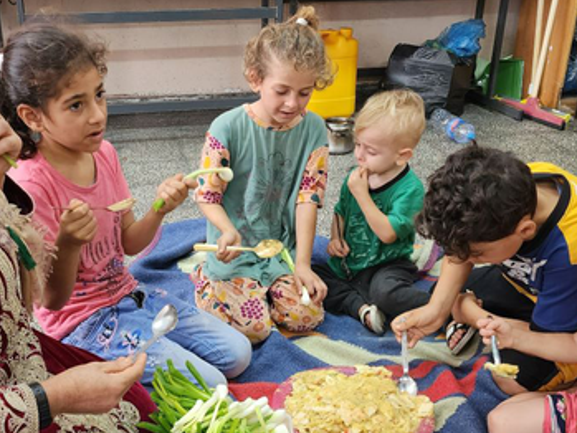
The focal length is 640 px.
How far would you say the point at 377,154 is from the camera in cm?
222

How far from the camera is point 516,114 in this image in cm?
464

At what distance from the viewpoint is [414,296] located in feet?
7.29

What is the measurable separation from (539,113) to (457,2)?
1233mm

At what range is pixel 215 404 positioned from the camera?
1430mm

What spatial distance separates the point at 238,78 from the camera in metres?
5.03

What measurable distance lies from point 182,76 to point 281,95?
2992mm

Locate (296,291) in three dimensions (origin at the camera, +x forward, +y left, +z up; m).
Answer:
(2.23, -0.03, -0.26)

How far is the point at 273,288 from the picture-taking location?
225 cm

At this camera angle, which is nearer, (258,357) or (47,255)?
(47,255)

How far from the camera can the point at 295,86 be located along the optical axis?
2075mm

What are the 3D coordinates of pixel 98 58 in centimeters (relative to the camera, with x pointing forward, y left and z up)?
(161, 48, 40)

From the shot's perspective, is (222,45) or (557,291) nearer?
(557,291)

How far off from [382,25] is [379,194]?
10.5ft

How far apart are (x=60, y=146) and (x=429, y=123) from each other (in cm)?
329

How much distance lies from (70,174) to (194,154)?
226cm

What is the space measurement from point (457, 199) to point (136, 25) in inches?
143

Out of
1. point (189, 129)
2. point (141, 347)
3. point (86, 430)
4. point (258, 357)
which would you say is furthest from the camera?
point (189, 129)

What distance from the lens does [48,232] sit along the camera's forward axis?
1532 millimetres

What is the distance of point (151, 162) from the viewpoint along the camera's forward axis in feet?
12.4

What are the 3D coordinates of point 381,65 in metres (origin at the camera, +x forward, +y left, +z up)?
(5.25, -0.72, 1.20)

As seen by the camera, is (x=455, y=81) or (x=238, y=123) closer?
(x=238, y=123)

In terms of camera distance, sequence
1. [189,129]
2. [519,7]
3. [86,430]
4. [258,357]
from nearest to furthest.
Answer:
[86,430] < [258,357] < [189,129] < [519,7]
